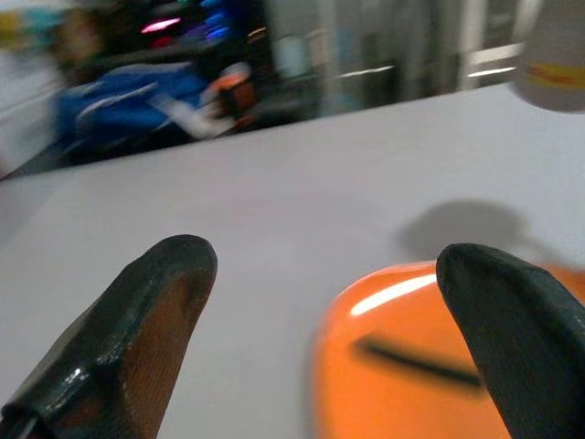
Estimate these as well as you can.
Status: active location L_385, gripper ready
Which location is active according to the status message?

L_385

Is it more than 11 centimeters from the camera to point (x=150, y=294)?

No

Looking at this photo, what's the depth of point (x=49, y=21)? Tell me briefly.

Close to 81.9 centimeters.

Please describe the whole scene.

Two dark gripper fingers reach in from the lower left and right over a pale tabletop. A shiny orange object with a dark strip on it lies near the right finger, and part of a light-coloured object shows at the upper right. The background is blurry, with something blue on the left.

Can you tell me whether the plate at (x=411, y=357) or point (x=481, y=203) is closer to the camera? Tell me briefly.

The plate at (x=411, y=357), it seems.

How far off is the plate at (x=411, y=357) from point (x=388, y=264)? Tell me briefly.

Estimated: 9.8 centimeters.

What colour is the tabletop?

White or light grey

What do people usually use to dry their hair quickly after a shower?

A hair dryer

